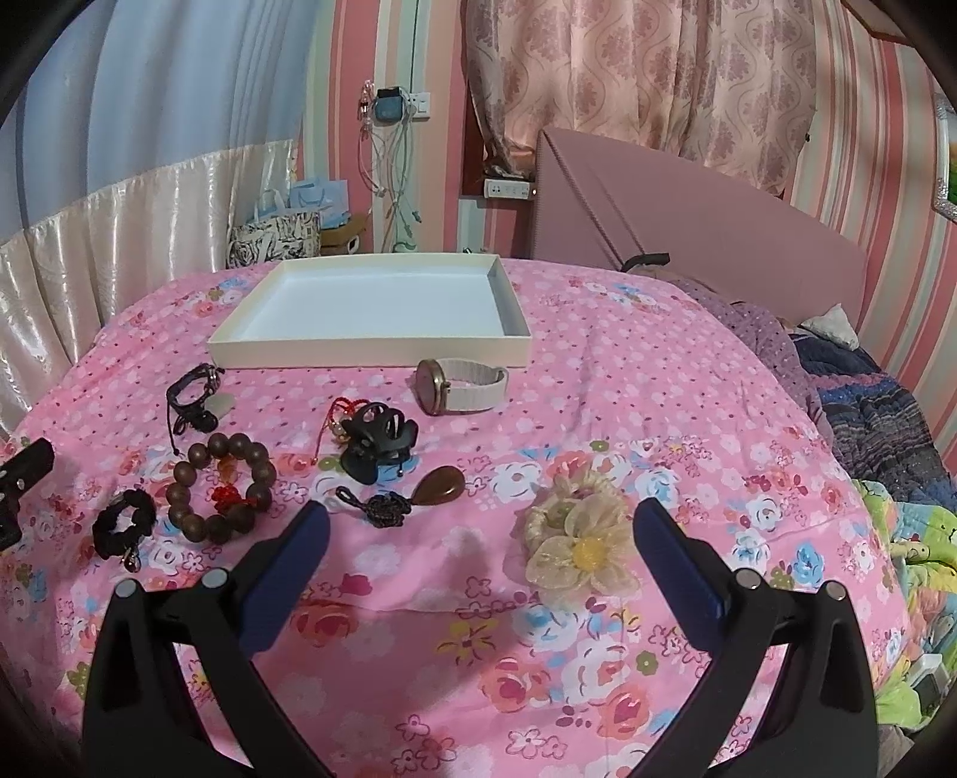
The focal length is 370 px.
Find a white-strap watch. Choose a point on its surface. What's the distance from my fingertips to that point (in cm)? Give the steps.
Where the fingertips would meet: pixel (482, 494), depth ≈ 12.9 cm
White-strap watch: pixel (433, 401), depth ≈ 28.5 cm
Forward = object depth - fingertip depth = 28.5 - 12.9 = 15.6 cm
Right of the fingertips ≈ -3.6 cm
Down from the fingertips ≈ -3.0 cm
Straight-line distance = sqrt(forward^2 + right^2 + down^2) = sqrt(15.6^2 + (-3.6)^2 + (-3.0)^2) = 16.3 cm
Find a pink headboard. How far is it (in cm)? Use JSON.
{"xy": [609, 201], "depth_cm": 100.9}
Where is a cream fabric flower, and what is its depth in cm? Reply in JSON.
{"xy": [579, 560], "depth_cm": 18.1}
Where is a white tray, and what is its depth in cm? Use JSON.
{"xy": [360, 309], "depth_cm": 43.2}
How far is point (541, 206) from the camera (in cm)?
100.8
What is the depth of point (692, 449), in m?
0.278
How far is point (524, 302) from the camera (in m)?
0.466
